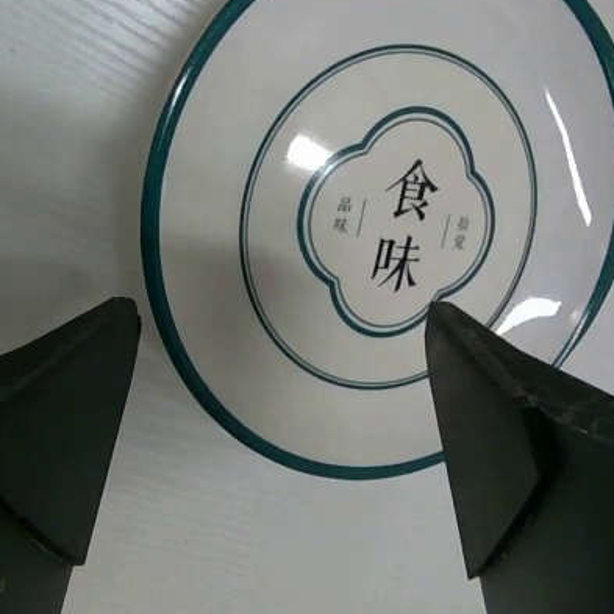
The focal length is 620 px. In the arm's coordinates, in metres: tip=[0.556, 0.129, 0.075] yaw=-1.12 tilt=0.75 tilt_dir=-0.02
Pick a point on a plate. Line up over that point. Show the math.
Plate: at (397, 128)
Going straight down, the gripper lands at: (219, 261)
Offset right in the image ~ 0.062 m
Offset up in the image ~ 0.041 m
Image right, in the arm's axes = (cos(yaw), sin(yaw)) = (cos(-1.12), sin(-1.12)) = (0.436, -0.900)
Image up, in the arm's axes = (-sin(yaw), cos(yaw)) = (0.900, 0.436)
Move = offset right * image right + offset up * image up = 0.062 * (0.436, -0.900) + 0.041 * (0.900, 0.436) = (0.064, -0.038) m
Goal = tip + move = (0.556, 0.129) + (0.064, -0.038) = (0.620, 0.091) m
Distance to move = sqrt(0.064**2 + (-0.038)**2) = 0.074 m
Already lined up (within 0.02 m)? 0.074 >= 0.02, so no
